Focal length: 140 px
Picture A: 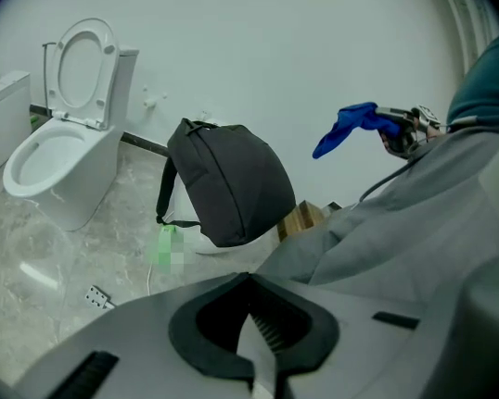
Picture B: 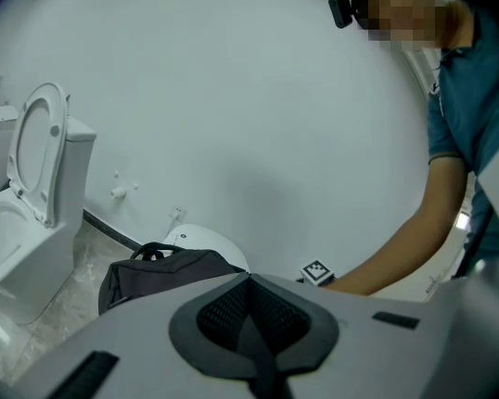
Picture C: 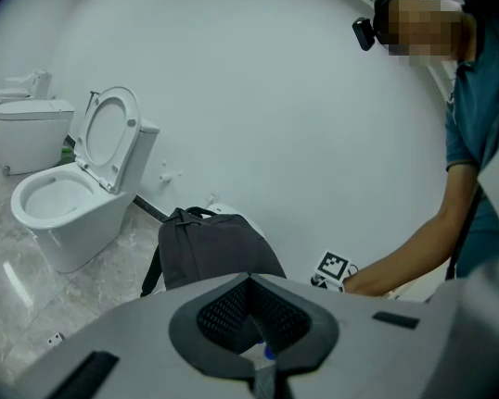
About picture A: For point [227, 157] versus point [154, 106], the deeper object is point [154, 106].
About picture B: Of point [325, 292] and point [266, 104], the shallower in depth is point [325, 292].
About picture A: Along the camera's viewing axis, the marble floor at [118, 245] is 49.8 centimeters out.
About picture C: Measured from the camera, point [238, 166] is 87.1 centimeters away.
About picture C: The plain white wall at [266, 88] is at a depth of 71.6 centimeters.
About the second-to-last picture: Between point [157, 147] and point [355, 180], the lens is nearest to point [157, 147].
